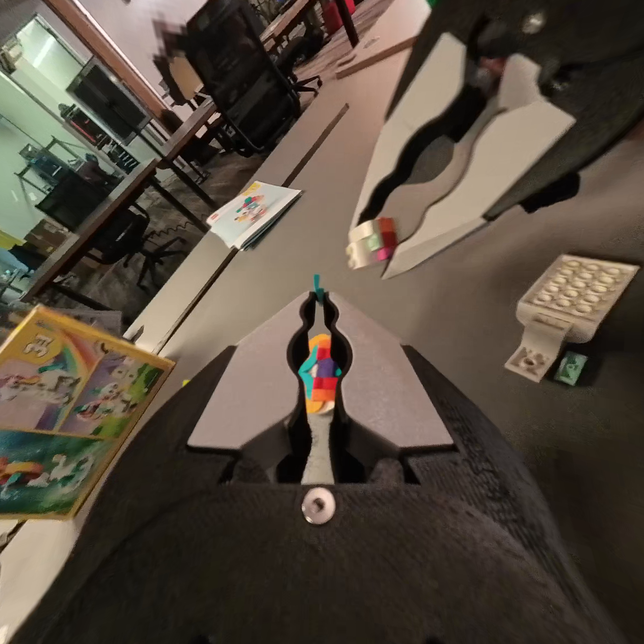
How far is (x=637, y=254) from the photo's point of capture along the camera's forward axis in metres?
0.148

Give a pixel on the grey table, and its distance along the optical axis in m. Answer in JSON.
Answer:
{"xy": [435, 306], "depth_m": 0.198}

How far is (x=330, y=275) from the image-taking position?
278mm

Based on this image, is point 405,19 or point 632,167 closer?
point 632,167

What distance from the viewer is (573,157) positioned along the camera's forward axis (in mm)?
100

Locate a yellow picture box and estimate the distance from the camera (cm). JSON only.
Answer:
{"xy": [66, 408], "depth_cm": 27.8}

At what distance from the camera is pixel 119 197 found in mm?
1745

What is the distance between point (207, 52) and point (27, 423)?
2.004m

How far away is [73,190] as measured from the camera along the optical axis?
2314 mm

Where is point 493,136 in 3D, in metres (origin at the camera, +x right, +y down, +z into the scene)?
(0.073, -0.079, 0.115)

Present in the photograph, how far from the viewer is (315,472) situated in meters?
0.183

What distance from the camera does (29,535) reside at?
1.083ft

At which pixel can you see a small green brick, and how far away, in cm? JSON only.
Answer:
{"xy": [571, 373], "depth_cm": 13.6}

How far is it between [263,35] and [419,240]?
304.1 centimetres

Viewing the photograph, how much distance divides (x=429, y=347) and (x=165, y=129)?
17.173ft

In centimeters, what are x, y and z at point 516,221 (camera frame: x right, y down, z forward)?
(14.2, -7.3, 19.7)

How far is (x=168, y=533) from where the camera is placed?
0.153 ft

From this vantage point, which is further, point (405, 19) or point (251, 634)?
point (405, 19)

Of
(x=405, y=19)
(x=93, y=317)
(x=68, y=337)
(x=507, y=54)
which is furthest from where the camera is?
(x=93, y=317)

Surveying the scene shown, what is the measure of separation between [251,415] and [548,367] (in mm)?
151

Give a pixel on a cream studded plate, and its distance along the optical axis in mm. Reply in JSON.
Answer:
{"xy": [577, 296], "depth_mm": 137}

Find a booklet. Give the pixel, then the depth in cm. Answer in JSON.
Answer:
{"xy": [254, 214], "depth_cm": 42.8}
